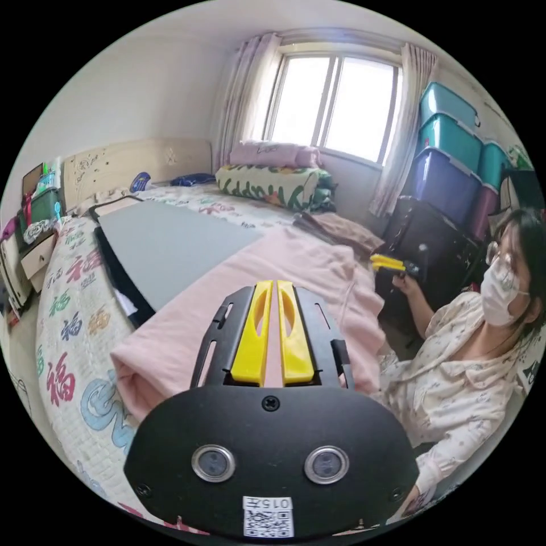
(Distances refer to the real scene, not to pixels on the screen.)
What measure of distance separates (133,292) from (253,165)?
1.633 metres

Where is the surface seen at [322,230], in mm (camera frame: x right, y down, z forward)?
(274, -291, 915)

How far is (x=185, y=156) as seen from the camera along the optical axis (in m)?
1.912

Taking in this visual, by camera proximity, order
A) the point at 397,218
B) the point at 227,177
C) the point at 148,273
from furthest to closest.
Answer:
the point at 227,177 → the point at 397,218 → the point at 148,273

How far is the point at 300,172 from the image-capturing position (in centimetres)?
119.1

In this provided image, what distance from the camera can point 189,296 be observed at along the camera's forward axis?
1.193 feet

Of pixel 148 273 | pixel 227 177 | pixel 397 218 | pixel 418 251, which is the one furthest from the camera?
pixel 227 177

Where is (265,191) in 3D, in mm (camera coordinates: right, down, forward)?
(-99, -801, 1338)

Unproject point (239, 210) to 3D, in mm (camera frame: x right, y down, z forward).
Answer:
(-274, -501, 1086)

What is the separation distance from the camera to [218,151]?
1.999 meters

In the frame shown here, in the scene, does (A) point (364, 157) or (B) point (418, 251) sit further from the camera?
(A) point (364, 157)

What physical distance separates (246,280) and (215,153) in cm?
287.1

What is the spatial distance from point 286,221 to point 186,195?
1.091 meters

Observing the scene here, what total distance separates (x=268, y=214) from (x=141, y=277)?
0.911m

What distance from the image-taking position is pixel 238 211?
1058 mm

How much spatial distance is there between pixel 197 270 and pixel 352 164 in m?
1.987

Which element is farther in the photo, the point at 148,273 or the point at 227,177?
the point at 227,177

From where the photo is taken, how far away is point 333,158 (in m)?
1.528

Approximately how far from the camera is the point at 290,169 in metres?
1.239

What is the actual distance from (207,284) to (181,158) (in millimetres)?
2817

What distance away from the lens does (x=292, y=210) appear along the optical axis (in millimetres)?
1322

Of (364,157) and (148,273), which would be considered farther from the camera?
(364,157)

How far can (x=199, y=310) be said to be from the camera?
13.43 inches
